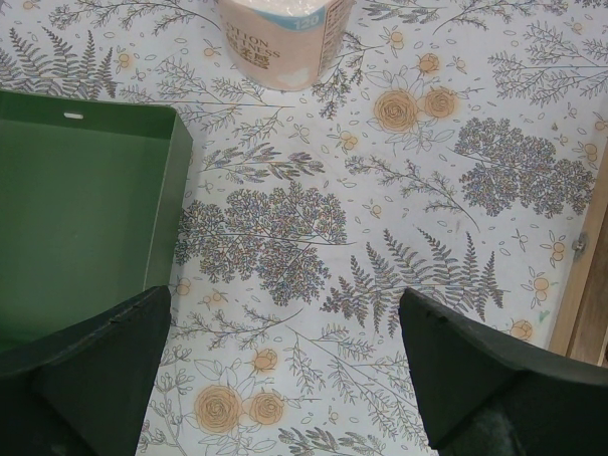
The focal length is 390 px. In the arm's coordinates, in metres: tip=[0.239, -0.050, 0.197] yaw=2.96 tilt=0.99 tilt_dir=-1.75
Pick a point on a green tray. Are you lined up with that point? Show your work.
Green tray: at (75, 183)
Where the gripper would land, going straight down: (283, 295)
Gap right in the picture ≈ -0.184 m
Gap up in the picture ≈ 0.094 m
Picture right, in the arm's axes = (cos(yaw), sin(yaw)) = (cos(2.96), sin(2.96)) = (-0.984, 0.181)
Picture up, in the arm's axes = (-sin(yaw), cos(yaw)) = (-0.181, -0.984)
Move = gap right · picture right + gap up · picture up = -0.184 · (-0.984, 0.181) + 0.094 · (-0.181, -0.984) = (0.164, -0.126) m
Target = tip + move = (0.239, -0.050) + (0.164, -0.126) = (0.403, -0.176) m
Distance to move = √(0.164² + (-0.126)²) = 0.207 m
Lined up (within 0.02 m)? 0.207 ≥ 0.02, so no
